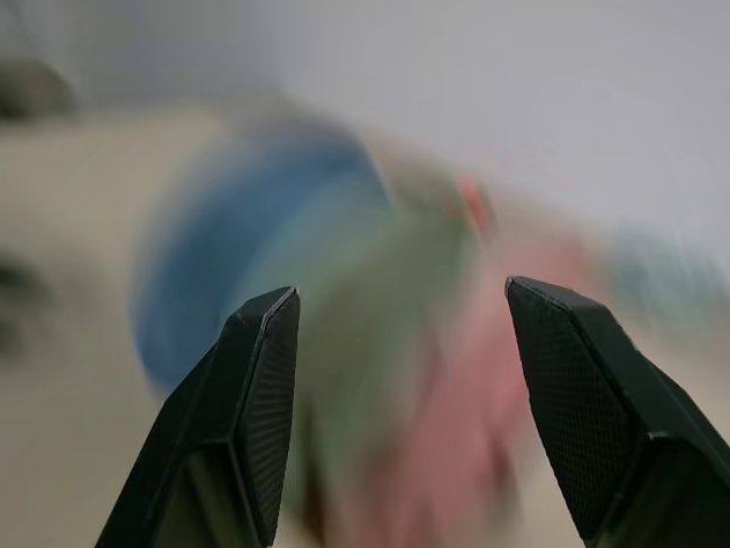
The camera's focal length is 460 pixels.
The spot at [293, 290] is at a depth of 97 millimetres.
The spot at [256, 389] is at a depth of 68 millimetres.
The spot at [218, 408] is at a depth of 62 millimetres.
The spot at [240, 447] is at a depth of 61 millimetres.
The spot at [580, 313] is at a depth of 77 millimetres.
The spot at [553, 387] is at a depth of 81 millimetres.
